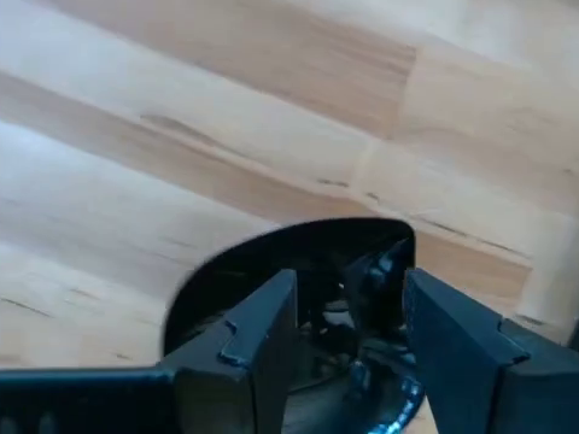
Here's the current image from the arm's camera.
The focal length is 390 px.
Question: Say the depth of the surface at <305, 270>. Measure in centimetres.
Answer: 13.2cm.

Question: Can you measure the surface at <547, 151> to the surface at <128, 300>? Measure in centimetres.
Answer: 17.2cm.

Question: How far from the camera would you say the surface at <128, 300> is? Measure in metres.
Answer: 0.153m.

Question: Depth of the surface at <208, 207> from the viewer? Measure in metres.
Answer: 0.149m.

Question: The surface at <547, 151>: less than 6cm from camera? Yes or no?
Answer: No.

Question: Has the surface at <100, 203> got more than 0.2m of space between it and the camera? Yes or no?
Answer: No.

